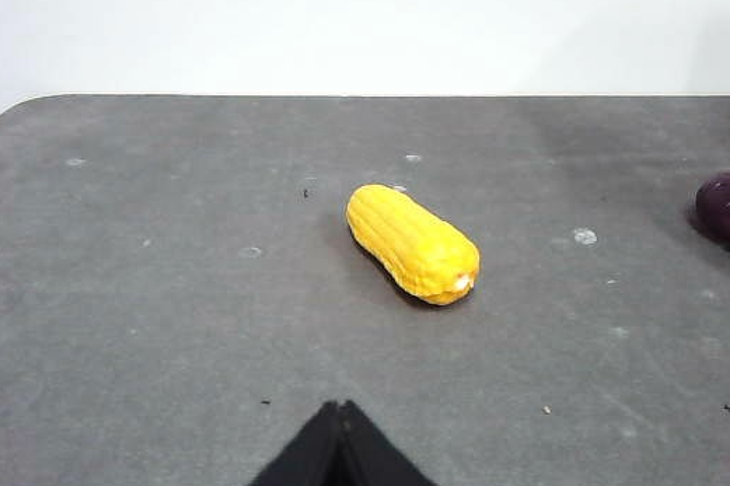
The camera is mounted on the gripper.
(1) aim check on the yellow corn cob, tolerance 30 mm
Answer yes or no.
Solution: No
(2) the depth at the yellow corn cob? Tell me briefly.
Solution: It's about 369 mm away.
